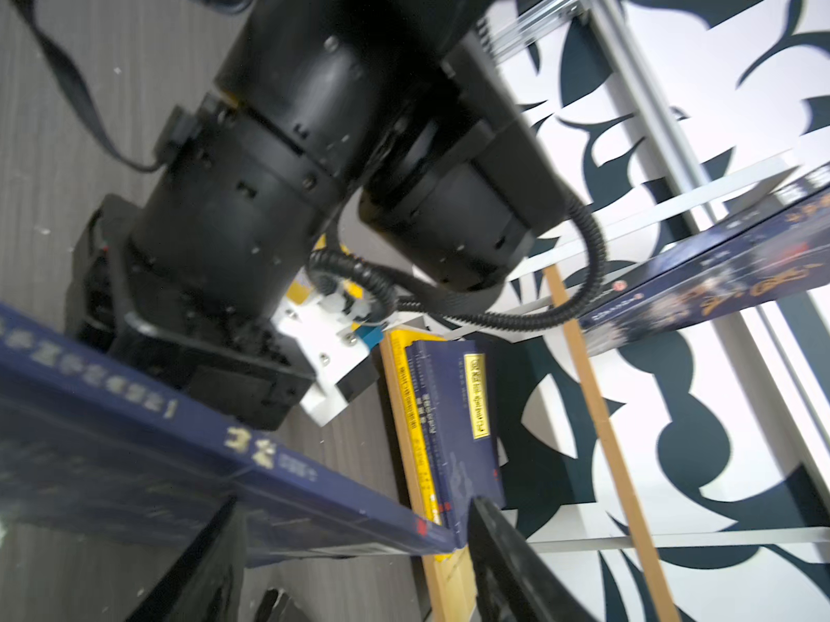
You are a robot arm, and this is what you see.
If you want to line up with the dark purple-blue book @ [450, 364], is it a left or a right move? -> Right
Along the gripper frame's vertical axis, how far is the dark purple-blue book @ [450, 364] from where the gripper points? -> Down 138 millimetres
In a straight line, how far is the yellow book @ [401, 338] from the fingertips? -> Approx. 285 millimetres
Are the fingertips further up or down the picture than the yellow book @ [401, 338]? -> Down
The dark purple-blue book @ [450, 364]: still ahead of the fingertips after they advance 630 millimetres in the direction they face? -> No
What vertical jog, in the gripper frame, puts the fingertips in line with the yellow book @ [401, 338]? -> Down 103 millimetres
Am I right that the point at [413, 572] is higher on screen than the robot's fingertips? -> No
